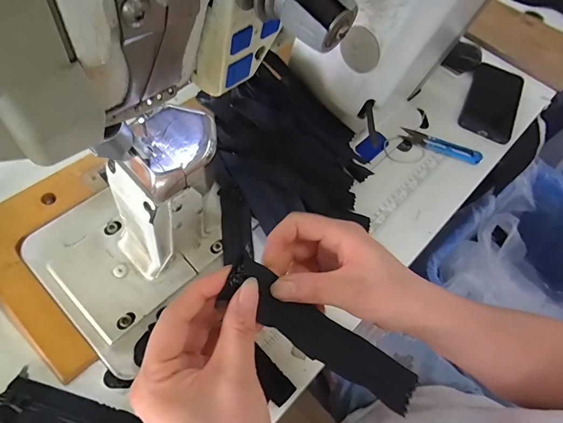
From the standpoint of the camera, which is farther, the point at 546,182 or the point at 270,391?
the point at 546,182

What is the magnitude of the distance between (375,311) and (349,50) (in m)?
0.269

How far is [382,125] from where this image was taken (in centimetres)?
53.4

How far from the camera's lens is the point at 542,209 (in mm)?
845

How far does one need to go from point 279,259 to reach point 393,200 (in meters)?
0.259

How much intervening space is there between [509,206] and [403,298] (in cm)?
76.5

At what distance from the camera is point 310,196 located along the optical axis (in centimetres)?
43.0

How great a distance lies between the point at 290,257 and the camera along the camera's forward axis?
11.12 inches

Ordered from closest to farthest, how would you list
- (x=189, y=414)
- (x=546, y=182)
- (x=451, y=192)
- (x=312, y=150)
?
(x=189, y=414)
(x=312, y=150)
(x=451, y=192)
(x=546, y=182)

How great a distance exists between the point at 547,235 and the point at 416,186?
0.557 m

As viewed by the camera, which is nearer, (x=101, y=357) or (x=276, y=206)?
(x=101, y=357)

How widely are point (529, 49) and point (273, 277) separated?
825 mm

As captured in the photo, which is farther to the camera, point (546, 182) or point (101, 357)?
point (546, 182)

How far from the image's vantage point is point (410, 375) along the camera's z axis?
27.9cm

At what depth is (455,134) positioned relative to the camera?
0.569 m

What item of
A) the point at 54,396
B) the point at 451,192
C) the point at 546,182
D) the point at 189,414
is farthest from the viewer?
the point at 546,182

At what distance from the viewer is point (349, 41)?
37.6 centimetres

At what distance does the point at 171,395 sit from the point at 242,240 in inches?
8.66

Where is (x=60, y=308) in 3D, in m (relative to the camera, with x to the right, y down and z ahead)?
(-0.213, 0.094, 0.351)

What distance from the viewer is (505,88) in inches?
25.44

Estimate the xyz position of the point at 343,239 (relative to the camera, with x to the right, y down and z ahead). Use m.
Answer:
(0.044, 0.020, 0.262)

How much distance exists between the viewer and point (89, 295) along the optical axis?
353 millimetres

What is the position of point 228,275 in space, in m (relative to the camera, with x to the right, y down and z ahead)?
(-0.033, 0.041, 0.231)
